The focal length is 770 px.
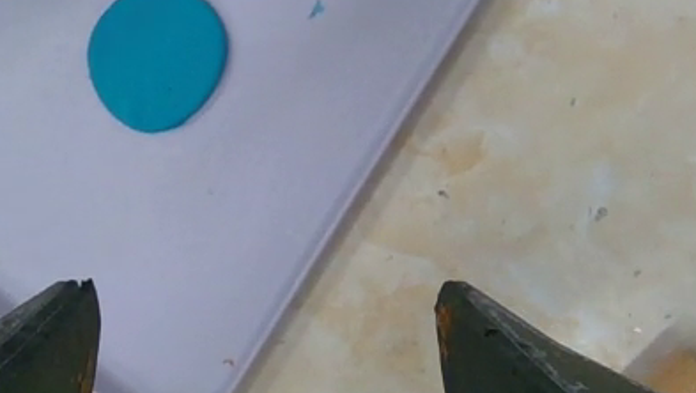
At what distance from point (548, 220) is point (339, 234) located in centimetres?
8.3

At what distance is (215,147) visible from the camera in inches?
12.82

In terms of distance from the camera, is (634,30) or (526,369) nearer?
(526,369)

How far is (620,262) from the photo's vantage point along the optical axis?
301 millimetres

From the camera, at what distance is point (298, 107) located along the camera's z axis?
32.0 centimetres

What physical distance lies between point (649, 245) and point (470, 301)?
0.192 meters

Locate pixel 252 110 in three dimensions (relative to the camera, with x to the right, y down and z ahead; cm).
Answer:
(-4.1, -3.6, 32.3)

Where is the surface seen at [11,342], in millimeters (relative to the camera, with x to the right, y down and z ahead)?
(-47, 21, 104)

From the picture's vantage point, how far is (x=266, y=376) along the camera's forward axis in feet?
1.061

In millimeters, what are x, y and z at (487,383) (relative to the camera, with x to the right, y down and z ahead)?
(21, 28, 118)

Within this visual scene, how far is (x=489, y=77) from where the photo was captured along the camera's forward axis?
0.310 meters

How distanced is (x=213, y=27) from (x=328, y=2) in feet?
0.163

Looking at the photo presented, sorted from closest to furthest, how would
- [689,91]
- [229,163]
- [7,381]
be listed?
[7,381] → [689,91] → [229,163]

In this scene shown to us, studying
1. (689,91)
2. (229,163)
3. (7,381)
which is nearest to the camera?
(7,381)

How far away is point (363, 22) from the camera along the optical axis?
0.316 m

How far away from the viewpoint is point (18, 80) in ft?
1.114

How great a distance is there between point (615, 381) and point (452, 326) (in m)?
0.043

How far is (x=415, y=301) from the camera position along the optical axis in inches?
12.35

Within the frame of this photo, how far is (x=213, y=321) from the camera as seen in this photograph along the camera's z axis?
327 millimetres

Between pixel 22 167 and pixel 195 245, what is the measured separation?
3.57 inches

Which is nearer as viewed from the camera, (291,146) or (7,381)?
(7,381)

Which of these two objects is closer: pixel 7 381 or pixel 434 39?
pixel 7 381

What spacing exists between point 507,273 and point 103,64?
0.192m
